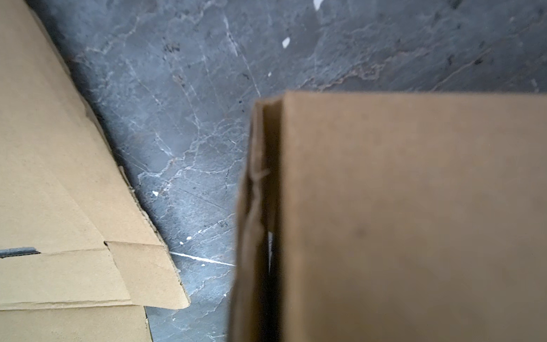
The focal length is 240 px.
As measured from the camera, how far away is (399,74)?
91 millimetres

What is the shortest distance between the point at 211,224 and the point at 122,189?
1.89 inches

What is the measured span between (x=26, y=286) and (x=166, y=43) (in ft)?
0.713

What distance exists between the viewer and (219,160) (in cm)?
11.3

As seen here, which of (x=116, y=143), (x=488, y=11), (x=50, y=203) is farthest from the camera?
(x=50, y=203)

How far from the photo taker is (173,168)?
11.7 centimetres

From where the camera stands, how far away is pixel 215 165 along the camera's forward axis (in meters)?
0.115

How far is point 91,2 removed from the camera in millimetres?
81

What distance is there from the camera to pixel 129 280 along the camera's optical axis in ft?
0.510

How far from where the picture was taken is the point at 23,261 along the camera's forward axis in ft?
0.531

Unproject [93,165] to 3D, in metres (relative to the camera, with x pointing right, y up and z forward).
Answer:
(-0.087, 0.002, 0.112)

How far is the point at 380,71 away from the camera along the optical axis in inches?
3.57

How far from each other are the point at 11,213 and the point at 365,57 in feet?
0.672

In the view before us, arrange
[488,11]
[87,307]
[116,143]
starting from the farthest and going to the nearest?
[87,307]
[116,143]
[488,11]

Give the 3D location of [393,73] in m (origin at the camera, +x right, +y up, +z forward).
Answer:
(0.045, 0.034, 0.091)

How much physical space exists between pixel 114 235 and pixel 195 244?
47 millimetres

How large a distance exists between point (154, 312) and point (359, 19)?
0.771 feet

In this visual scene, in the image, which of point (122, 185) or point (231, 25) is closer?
point (231, 25)

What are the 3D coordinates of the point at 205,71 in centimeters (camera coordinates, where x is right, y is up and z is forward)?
(-2.7, 3.6, 9.2)

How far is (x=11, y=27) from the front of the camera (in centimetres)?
8.5

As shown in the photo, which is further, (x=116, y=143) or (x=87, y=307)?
(x=87, y=307)

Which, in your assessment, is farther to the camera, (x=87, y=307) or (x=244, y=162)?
(x=87, y=307)

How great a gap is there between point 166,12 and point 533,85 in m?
0.138
